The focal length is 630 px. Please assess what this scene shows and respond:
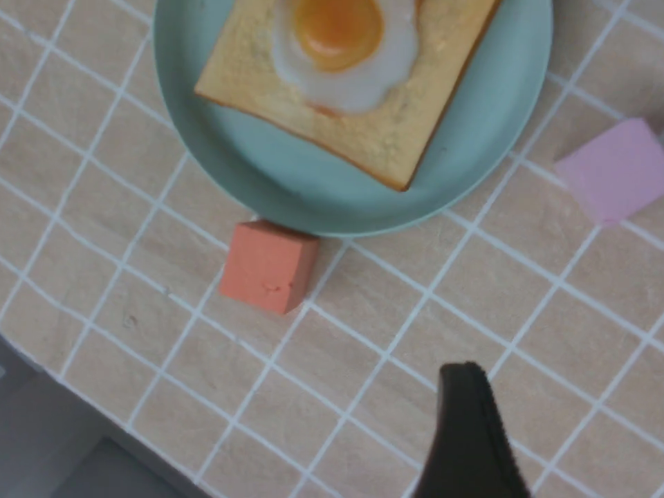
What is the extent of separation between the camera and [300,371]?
32.8cm

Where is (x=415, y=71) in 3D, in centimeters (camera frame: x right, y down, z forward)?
(3.8, -8.1, 28.8)

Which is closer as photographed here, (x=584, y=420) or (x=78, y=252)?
(x=584, y=420)

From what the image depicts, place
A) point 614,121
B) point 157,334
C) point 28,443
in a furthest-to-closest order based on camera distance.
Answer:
point 28,443 > point 157,334 > point 614,121

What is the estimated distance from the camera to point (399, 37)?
286 mm

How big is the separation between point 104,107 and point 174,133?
0.042 m

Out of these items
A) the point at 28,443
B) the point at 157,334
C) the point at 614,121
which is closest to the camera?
the point at 614,121

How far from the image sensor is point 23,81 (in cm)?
34.7

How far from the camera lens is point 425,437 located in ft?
1.040

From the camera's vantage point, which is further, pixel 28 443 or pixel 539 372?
pixel 28 443

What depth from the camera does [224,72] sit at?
30.6 centimetres

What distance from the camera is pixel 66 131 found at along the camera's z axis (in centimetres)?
34.4

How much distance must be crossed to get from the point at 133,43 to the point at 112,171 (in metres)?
0.068

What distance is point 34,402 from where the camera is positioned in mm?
576

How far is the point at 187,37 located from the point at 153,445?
0.718ft

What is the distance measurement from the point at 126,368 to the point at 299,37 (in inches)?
7.82

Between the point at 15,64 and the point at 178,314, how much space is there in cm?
16.2

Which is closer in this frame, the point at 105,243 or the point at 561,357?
the point at 561,357

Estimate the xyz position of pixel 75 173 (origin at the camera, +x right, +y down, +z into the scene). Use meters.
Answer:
(-0.139, -0.041, 0.345)

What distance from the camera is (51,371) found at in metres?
0.358

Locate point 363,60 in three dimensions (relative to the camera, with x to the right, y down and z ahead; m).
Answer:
(0.014, -0.086, 0.289)

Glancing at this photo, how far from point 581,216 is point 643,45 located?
81 millimetres

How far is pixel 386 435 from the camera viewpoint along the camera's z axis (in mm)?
321
